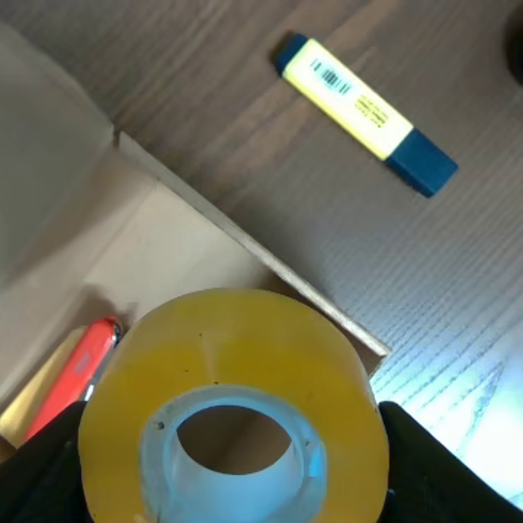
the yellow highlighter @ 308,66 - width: 2.5 cm.
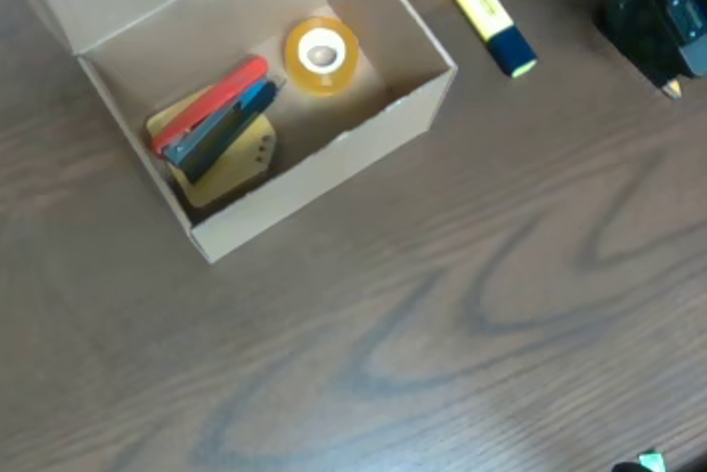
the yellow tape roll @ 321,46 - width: 5.4 cm.
